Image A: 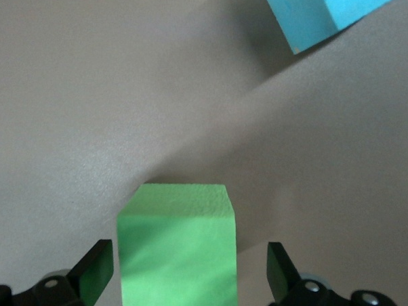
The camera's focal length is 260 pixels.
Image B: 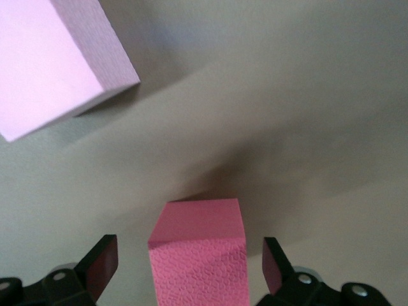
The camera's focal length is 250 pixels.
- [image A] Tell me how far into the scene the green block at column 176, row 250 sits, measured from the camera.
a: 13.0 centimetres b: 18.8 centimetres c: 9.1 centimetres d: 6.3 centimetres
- a
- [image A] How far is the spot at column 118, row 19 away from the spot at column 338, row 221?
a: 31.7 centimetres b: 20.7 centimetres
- b
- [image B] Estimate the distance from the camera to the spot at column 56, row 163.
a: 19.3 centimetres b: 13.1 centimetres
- a
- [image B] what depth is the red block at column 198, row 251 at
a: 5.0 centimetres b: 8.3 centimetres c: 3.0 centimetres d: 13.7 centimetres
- d
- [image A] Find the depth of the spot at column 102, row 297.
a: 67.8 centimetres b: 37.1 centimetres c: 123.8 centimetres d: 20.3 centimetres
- d
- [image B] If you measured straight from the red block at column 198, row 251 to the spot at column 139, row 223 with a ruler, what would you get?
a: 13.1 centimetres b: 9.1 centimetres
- b
